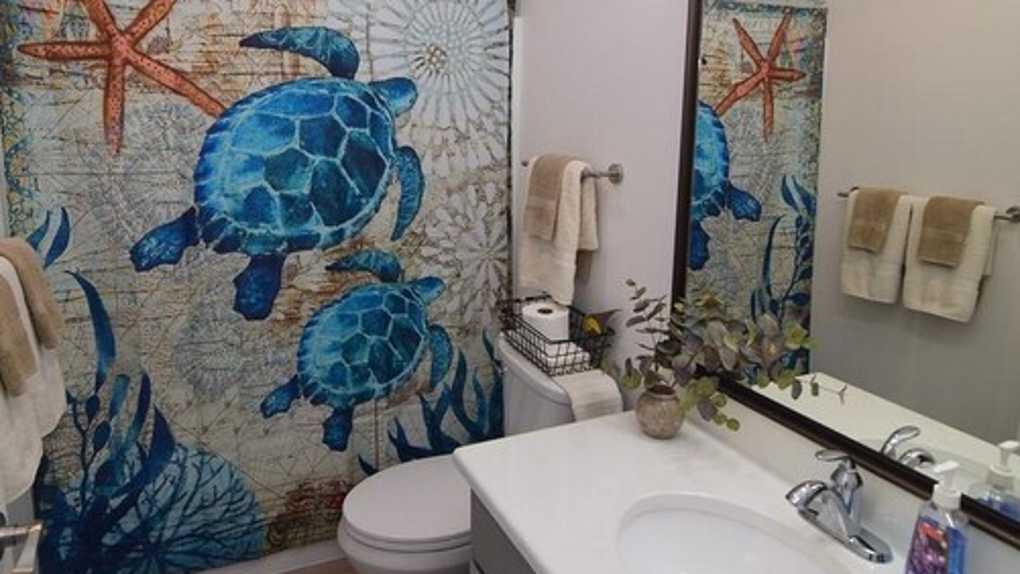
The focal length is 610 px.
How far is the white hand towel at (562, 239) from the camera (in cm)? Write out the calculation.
Endpoints: (571, 156), (552, 299)
Real size ≈ 40.1 cm
Apparent size = √((571 − 552)² + (299 − 156)²) = 144 px
Distance = focal length × real size / apparent size = 610 × 40.1 / 144 = 169.9 cm
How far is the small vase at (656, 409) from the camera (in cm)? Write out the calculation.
Endpoints: (659, 384), (659, 440)
Real size ≈ 11.8 cm
Apparent size = 440 − 384 = 56 px
Distance = focal length × real size / apparent size = 610 × 11.8 / 56 = 128.5 cm
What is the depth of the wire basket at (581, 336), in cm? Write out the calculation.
Endpoints: (497, 305), (614, 333)
Real size ≈ 32.7 cm
Apparent size = √((614 − 497)² + (333 − 305)²) = 120 px
Distance = focal length × real size / apparent size = 610 × 32.7 / 120 = 166.2 cm
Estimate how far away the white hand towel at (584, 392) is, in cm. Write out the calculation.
Endpoints: (553, 379), (622, 410)
Real size ≈ 19.2 cm
Apparent size = √((622 − 553)² + (410 − 379)²) = 76 px
Distance = focal length × real size / apparent size = 610 × 19.2 / 76 = 154.1 cm
